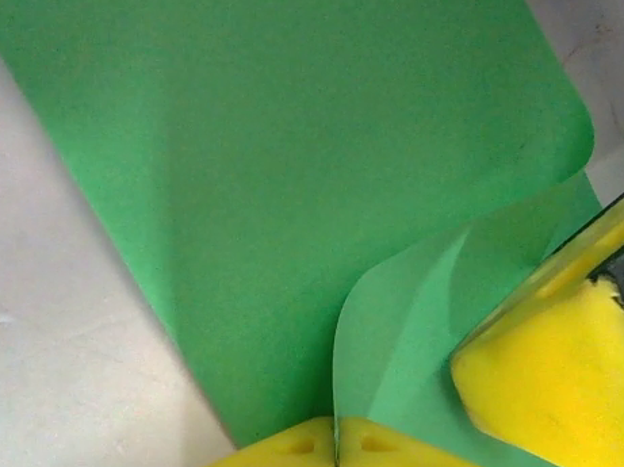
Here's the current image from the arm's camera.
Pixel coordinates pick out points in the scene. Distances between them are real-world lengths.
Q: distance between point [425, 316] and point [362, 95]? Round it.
From point [425, 316] to point [362, 95] it is 4 cm.
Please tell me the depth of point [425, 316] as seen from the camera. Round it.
Relative to the camera, point [425, 316] sits at a depth of 10 cm.
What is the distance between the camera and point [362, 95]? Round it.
Judging by eye, point [362, 95] is 10 cm from the camera.
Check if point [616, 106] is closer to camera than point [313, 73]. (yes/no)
no
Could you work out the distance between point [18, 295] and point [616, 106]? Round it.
The straight-line distance between point [18, 295] and point [616, 106] is 13 cm.
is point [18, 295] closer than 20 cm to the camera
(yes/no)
yes
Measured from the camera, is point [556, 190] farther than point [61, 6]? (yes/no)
yes
